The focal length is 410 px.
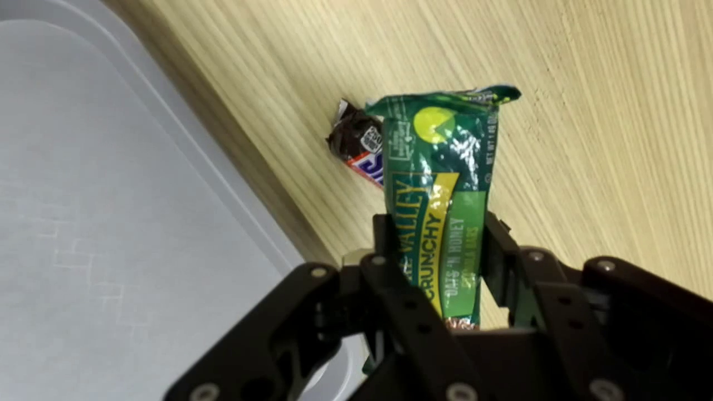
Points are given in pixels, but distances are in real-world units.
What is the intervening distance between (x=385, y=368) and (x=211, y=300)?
0.615 feet

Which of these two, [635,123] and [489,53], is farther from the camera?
[635,123]

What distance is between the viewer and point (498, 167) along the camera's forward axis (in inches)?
10.54

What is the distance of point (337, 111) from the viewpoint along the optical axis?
0.23m

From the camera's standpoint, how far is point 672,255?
33.9 centimetres

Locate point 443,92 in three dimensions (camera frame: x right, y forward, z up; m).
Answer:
(0.030, 0.145, 0.039)

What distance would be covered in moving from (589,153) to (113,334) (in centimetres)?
32.4

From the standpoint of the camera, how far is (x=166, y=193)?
222 mm

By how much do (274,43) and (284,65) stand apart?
0.01 meters

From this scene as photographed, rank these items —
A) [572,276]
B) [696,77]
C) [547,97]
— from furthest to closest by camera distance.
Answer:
[696,77], [547,97], [572,276]

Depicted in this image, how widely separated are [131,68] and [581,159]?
0.909 ft

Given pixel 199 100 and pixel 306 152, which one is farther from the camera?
pixel 306 152

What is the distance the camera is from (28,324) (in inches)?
8.77

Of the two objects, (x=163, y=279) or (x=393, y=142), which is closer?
(x=393, y=142)

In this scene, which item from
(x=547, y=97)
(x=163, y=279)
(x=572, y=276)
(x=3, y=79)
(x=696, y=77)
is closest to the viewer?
(x=572, y=276)

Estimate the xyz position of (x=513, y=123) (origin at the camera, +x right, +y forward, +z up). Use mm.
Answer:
(98, 259, 50)

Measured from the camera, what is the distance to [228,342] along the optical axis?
9.3 cm

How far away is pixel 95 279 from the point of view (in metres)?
0.23

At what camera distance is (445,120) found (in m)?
0.14

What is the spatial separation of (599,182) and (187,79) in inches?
10.87

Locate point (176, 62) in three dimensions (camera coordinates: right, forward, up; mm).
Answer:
(-90, 201, 69)

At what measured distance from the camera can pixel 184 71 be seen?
0.20m
